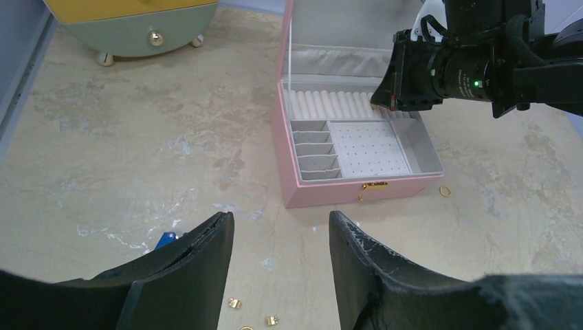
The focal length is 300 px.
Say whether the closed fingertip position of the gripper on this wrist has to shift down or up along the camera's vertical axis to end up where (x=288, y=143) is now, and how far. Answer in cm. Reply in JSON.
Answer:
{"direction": "up", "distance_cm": 5.8}

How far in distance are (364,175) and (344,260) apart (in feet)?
1.020

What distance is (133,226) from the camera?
375 millimetres

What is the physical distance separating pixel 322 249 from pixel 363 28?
32.2 centimetres

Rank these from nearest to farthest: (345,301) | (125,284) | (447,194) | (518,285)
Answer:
(518,285) < (125,284) < (345,301) < (447,194)

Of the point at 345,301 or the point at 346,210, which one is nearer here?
the point at 345,301

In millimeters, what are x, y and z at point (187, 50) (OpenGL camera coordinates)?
(-196, 212, -531)

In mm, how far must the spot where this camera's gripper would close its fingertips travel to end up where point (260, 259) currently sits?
267

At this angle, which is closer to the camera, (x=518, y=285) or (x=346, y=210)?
(x=518, y=285)

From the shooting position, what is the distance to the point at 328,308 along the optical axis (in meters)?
0.386

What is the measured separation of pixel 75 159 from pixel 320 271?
0.367 meters

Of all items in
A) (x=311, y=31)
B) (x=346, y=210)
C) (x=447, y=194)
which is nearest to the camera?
(x=311, y=31)

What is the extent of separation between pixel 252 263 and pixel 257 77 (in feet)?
1.081

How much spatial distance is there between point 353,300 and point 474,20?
280 millimetres

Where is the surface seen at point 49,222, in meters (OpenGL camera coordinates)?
(-0.300, -0.066, -0.355)

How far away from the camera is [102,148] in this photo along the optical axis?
0.412 metres

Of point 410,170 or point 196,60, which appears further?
point 196,60

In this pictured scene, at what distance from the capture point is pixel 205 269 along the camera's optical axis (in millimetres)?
99

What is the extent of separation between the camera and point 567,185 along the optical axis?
0.606m

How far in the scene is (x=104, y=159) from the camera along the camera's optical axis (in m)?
0.406

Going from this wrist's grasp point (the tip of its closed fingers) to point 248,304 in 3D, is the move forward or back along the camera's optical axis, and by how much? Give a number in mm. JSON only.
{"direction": "forward", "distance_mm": 218}

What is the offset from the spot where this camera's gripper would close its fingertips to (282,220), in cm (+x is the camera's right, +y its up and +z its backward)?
(-1.1, -5.1, -27.8)

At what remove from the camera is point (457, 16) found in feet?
0.875

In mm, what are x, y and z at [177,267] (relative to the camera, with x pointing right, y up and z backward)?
(-31, -26, -77)

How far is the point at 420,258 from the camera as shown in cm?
45.1

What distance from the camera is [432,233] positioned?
0.477 m

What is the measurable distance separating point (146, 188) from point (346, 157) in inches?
10.97
